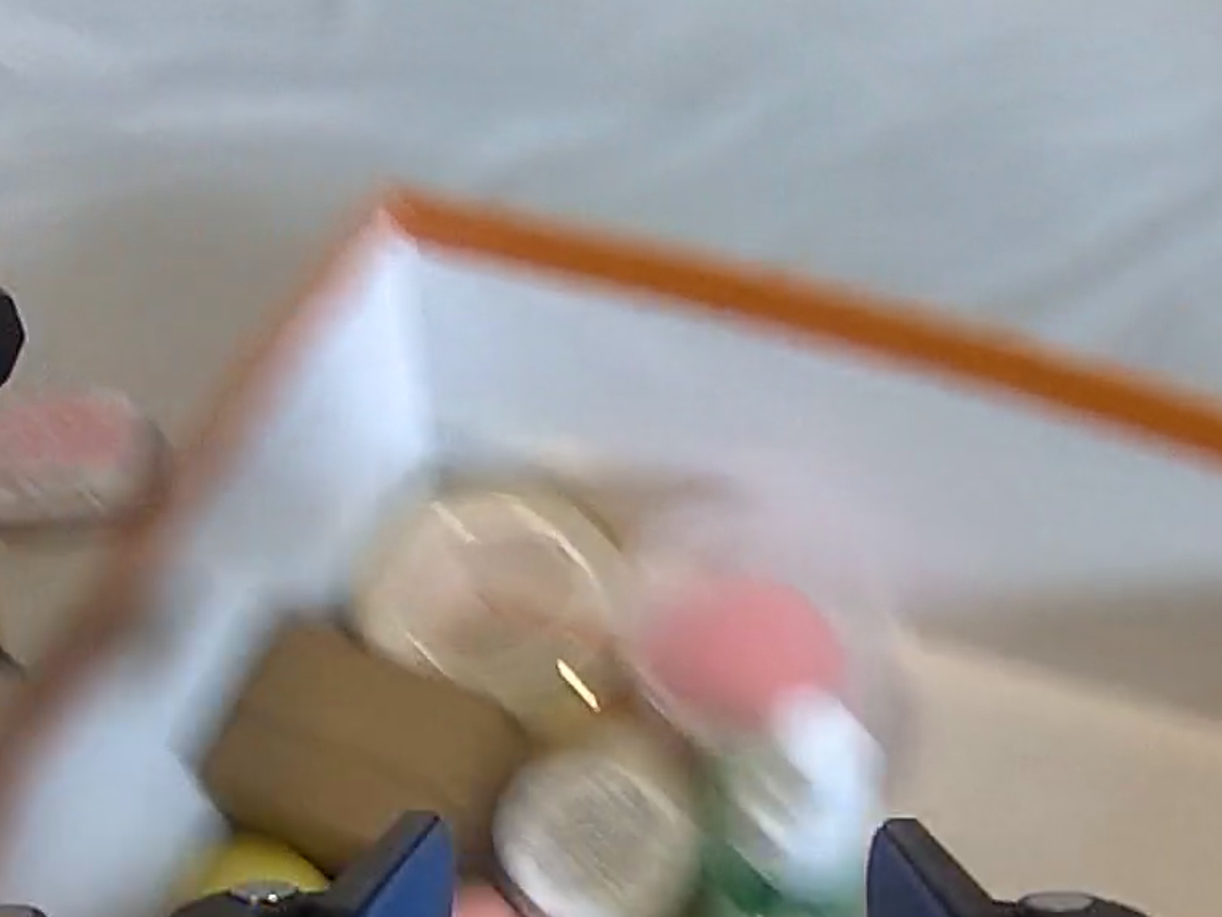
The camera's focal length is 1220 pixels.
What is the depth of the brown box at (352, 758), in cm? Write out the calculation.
Physical span ≈ 6.0 cm
Opposite edges: (236, 701), (488, 826)
Apparent span = √((488 − 236)² + (826 − 701)²) = 281 px
Distance = focal length × physical span / apparent span = 1220 × 6.0 / 281 = 26.0 cm
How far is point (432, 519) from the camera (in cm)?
32.0
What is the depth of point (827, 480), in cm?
29.9
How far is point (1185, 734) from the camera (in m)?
0.321
